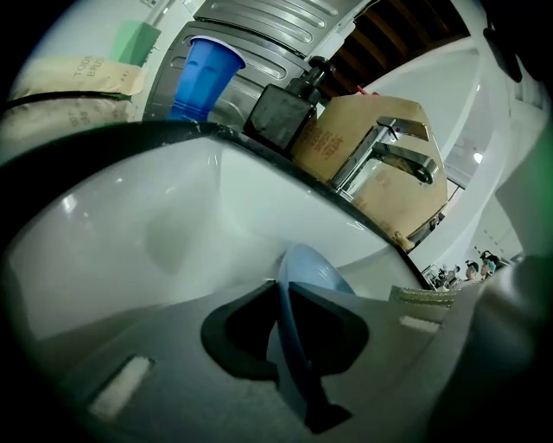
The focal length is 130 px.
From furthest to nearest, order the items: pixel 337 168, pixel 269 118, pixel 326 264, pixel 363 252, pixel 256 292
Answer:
pixel 337 168 → pixel 363 252 → pixel 326 264 → pixel 269 118 → pixel 256 292

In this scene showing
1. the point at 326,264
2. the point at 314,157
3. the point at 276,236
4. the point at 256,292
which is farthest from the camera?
the point at 314,157

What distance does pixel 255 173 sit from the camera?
147mm

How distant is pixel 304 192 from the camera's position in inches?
6.62

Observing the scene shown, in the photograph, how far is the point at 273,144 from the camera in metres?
0.145

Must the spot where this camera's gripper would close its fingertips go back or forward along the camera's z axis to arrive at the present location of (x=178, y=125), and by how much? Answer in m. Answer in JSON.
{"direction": "back", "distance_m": 0.056}

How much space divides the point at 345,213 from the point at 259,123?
0.177m

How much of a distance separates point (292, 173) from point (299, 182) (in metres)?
0.017

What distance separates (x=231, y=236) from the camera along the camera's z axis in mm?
165

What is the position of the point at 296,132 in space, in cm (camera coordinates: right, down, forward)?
(2.0, -9.8, 13.4)

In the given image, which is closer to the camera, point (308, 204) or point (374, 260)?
point (308, 204)

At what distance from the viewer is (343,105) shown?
15.32 inches

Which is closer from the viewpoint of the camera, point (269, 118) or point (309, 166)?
point (269, 118)

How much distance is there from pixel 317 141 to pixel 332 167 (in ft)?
0.682

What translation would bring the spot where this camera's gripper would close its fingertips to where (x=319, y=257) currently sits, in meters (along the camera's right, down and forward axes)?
(0.046, -0.001, 0.056)

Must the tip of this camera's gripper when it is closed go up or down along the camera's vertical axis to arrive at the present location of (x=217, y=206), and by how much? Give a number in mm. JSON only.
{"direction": "up", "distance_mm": 68}

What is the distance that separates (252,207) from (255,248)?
0.061 metres

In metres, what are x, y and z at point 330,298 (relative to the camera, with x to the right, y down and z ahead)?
(0.032, 0.051, 0.071)

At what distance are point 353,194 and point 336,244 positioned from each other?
10.1 cm

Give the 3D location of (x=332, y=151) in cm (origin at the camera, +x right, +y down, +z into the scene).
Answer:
(17.2, -21.5, 37.9)

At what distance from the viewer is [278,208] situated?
173mm

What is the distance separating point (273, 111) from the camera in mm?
121

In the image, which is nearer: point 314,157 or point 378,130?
point 378,130

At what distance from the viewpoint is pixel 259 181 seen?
0.498 feet

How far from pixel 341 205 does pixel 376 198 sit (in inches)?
8.96

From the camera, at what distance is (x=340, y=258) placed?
0.247m

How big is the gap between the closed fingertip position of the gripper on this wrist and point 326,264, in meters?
0.081
